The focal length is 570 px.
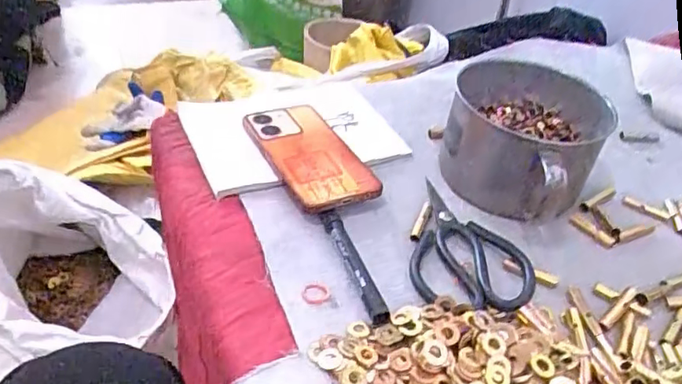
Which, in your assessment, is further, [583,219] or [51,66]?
[51,66]

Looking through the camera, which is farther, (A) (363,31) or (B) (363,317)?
(A) (363,31)

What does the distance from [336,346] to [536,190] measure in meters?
0.217

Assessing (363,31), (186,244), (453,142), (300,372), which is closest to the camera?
(300,372)

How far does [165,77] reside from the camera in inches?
43.30

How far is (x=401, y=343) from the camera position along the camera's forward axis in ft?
1.292

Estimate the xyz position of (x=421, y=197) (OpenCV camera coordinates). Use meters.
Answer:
(0.073, 0.005, 0.516)

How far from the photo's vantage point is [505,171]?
19.36 inches

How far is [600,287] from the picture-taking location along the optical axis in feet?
1.473

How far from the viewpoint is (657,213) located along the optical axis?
1.714 feet

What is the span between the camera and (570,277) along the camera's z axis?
0.460 meters

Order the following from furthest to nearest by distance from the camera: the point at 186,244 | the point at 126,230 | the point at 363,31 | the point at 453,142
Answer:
1. the point at 363,31
2. the point at 126,230
3. the point at 453,142
4. the point at 186,244

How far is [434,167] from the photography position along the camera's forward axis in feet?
1.787

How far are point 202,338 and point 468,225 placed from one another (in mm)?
235

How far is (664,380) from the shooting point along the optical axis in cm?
37.5

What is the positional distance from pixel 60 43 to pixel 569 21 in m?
1.032

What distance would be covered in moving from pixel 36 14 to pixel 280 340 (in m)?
1.000

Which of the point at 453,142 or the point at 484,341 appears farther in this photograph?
the point at 453,142

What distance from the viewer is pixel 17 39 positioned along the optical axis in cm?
108.2

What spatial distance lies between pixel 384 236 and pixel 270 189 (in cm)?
10.9

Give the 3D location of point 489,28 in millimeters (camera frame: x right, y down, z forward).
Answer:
(241, -265, 932)

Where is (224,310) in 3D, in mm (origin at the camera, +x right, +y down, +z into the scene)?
(-85, 86, 416)

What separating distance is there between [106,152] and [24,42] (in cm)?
31.3
